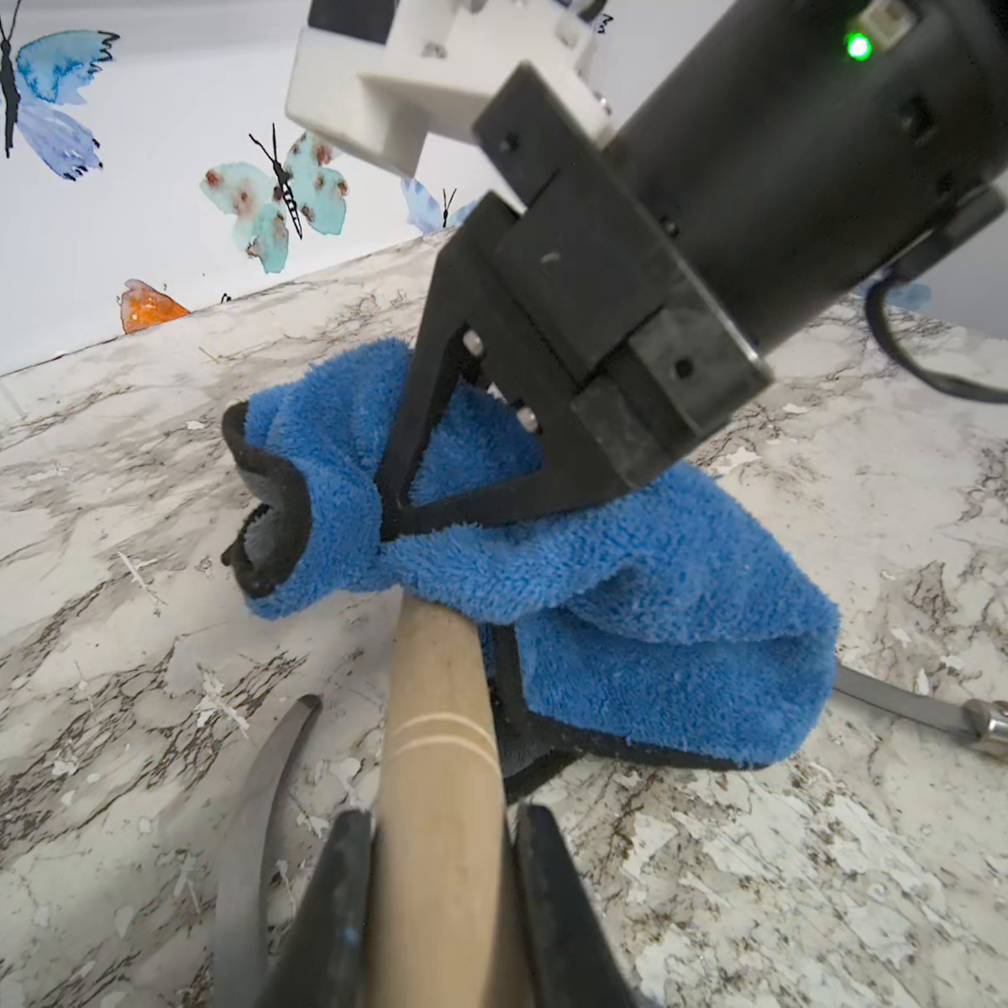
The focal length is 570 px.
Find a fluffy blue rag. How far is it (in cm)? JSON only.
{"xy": [675, 624], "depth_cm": 13.5}
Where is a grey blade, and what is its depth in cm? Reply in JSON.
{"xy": [932, 711], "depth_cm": 21.2}
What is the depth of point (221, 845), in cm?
18.7
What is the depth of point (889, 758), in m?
0.210
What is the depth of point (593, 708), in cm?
15.6
